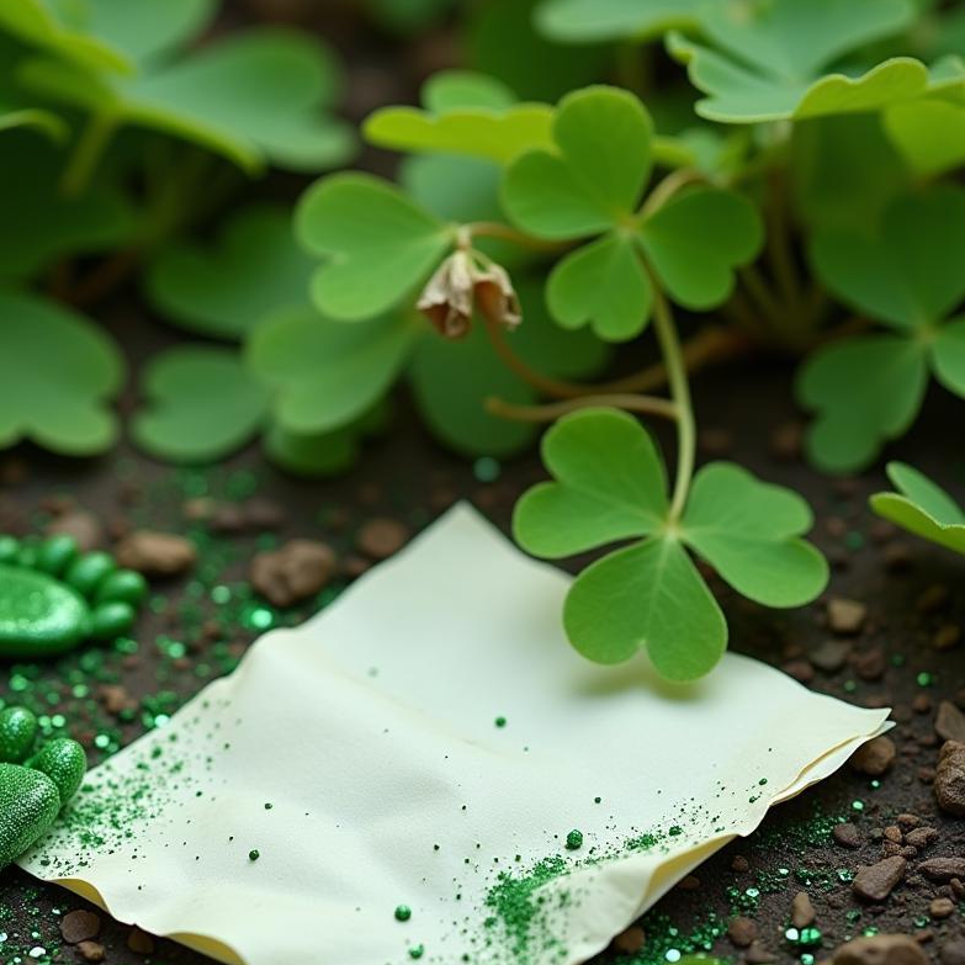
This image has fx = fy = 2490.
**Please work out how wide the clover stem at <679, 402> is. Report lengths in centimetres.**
0.2cm

